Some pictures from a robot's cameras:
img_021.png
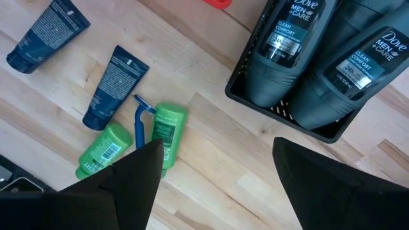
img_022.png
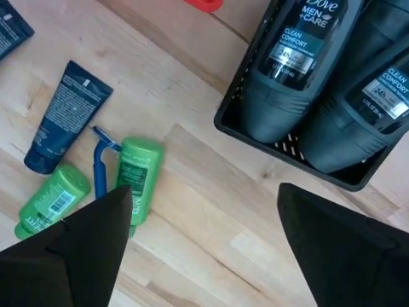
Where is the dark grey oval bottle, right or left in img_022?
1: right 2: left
1

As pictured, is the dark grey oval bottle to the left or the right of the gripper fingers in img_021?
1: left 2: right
2

